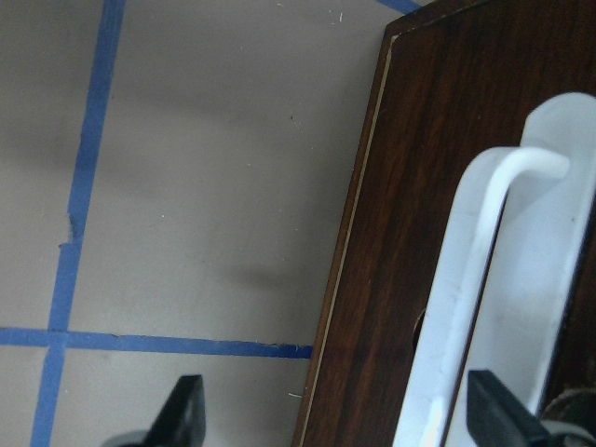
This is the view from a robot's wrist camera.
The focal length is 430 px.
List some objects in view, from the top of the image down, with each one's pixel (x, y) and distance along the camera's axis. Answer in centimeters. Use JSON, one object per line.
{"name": "blue tape", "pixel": [111, 22], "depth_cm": 22.4}
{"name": "dark brown wooden cabinet", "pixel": [454, 80], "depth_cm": 21.5}
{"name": "white plastic handle", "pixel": [519, 217], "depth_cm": 14.6}
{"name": "blue tape", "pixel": [9, 336], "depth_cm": 23.1}
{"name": "blue tape", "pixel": [75, 340], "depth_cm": 24.4}
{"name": "blue tape", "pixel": [54, 360], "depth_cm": 24.1}

